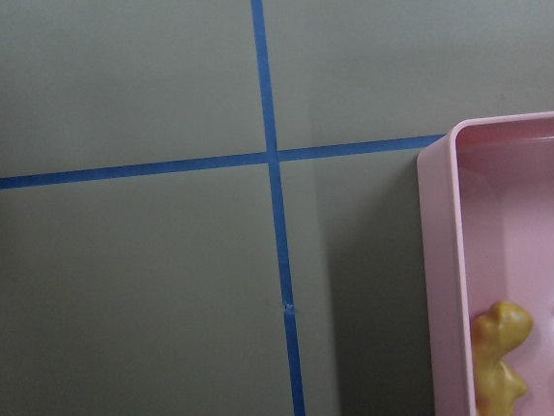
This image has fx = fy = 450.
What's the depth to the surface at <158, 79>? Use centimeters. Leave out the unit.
39
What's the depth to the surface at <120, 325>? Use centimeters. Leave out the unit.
40
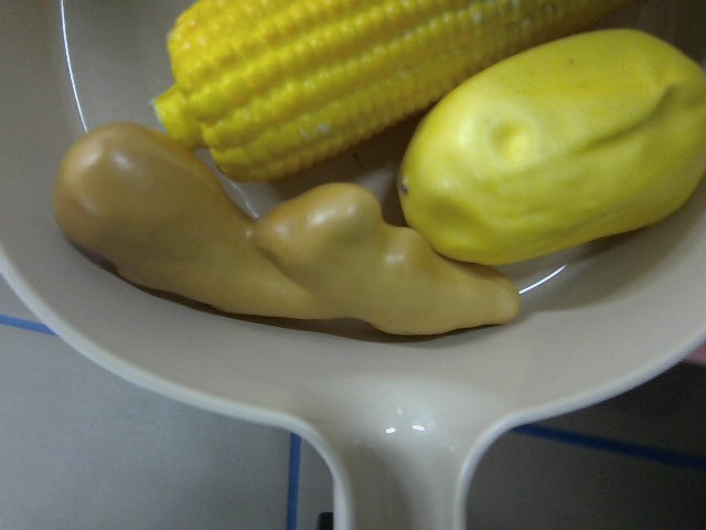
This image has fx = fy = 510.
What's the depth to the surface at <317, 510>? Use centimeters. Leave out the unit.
46
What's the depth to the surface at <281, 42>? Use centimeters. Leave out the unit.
13
